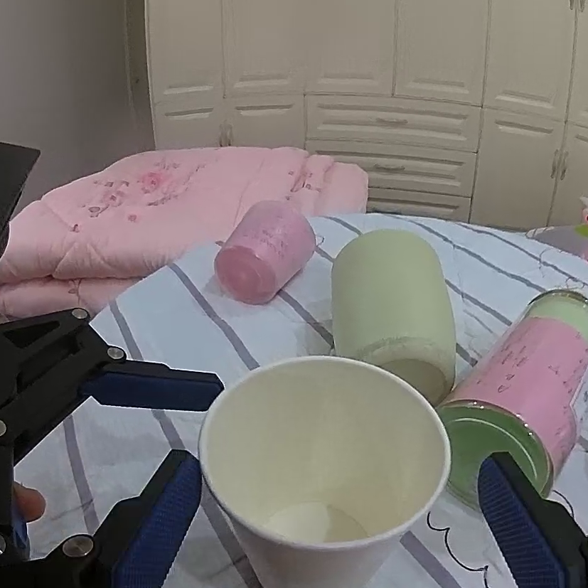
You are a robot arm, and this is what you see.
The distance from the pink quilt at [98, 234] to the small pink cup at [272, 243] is 0.71 metres.
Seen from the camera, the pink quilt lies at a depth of 0.83 metres.
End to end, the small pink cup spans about 0.09 metres.
